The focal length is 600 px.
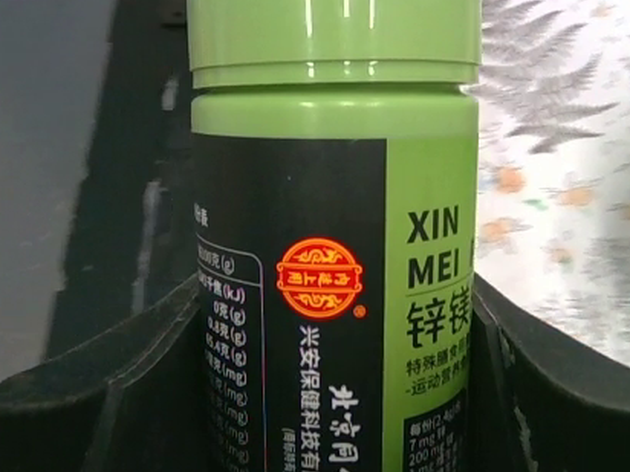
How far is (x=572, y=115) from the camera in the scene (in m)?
0.388

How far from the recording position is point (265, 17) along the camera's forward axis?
0.265 ft

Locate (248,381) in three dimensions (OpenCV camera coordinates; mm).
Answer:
(-10, 22, 95)

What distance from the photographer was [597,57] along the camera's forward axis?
40.4 centimetres

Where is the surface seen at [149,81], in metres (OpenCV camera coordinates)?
(-0.124, -0.116, 0.449)

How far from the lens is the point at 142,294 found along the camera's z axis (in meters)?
0.378

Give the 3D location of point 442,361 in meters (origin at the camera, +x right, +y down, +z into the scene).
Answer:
(0.020, 0.020, 0.095)

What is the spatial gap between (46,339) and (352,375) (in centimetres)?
33.4

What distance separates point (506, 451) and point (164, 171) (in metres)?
0.357

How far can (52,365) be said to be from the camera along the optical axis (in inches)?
3.42

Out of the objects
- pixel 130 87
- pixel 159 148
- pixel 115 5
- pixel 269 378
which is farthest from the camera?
pixel 115 5

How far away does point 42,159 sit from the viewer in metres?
0.433

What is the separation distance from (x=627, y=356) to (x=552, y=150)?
0.135 meters

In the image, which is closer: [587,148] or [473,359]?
[473,359]

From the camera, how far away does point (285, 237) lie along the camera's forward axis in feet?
0.282

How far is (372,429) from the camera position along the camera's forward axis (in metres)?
0.092

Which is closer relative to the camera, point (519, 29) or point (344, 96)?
point (344, 96)

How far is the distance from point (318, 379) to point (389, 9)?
0.054m

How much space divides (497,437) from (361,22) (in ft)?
0.219

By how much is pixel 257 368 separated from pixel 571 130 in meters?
0.352

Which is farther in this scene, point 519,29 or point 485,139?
point 519,29

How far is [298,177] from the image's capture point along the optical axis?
0.083 metres

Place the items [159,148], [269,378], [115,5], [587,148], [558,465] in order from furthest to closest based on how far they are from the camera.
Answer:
1. [115,5]
2. [159,148]
3. [587,148]
4. [269,378]
5. [558,465]
